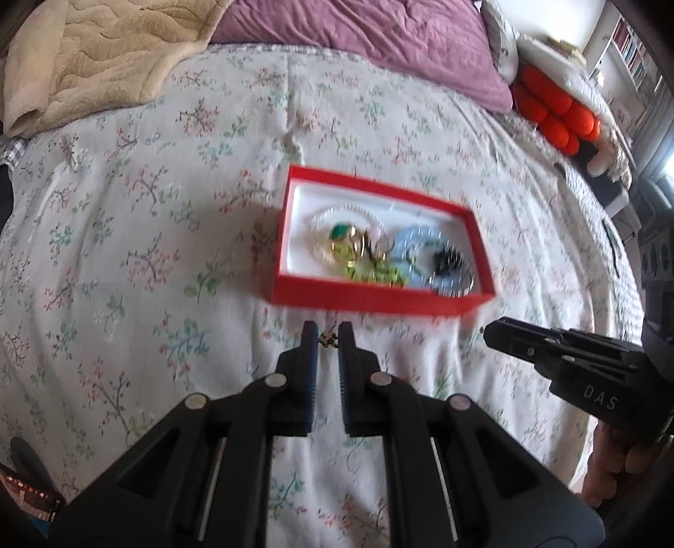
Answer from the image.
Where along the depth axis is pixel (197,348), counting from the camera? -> approx. 16.0 cm
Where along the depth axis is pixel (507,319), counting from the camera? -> approx. 14.1 cm
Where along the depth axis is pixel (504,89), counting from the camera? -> approx. 49.5 cm
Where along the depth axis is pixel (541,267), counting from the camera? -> approx. 29.6 cm
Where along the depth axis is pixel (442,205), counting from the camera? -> approx. 22.0 cm
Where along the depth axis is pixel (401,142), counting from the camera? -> approx. 31.5 cm
